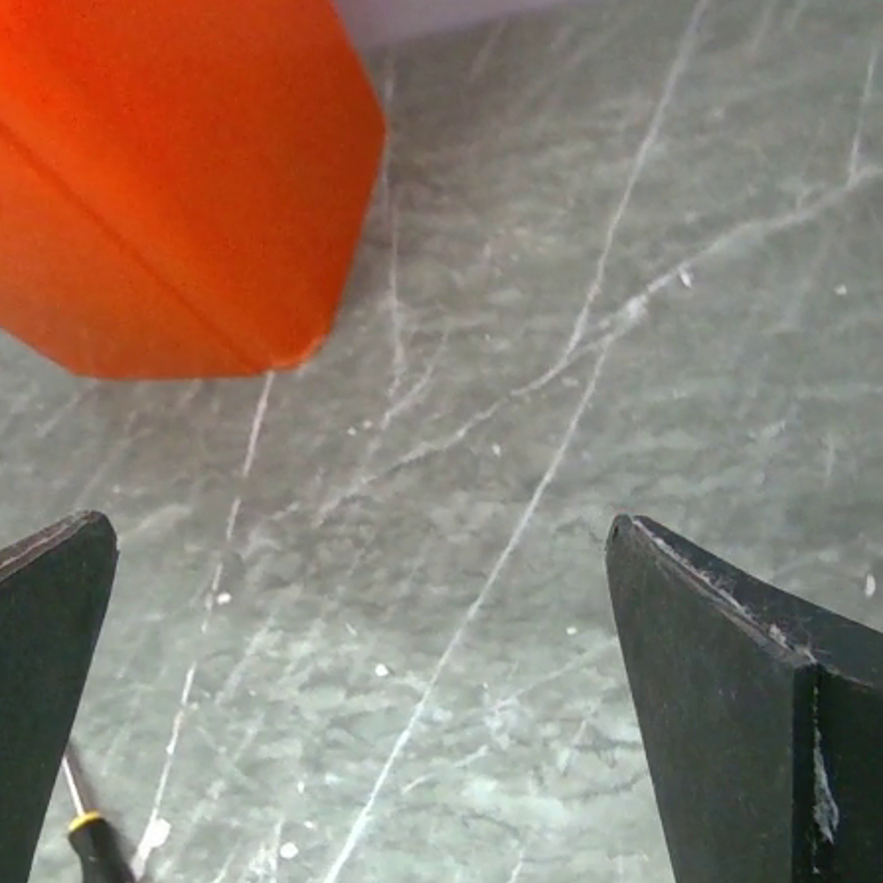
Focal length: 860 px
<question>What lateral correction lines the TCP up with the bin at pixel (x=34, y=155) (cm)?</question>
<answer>Estimate: 16 centimetres to the left.</answer>
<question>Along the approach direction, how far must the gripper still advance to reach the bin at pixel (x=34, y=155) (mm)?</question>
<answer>The bin at pixel (x=34, y=155) is 261 millimetres ahead.</answer>
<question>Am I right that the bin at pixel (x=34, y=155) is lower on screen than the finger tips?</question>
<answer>No.</answer>
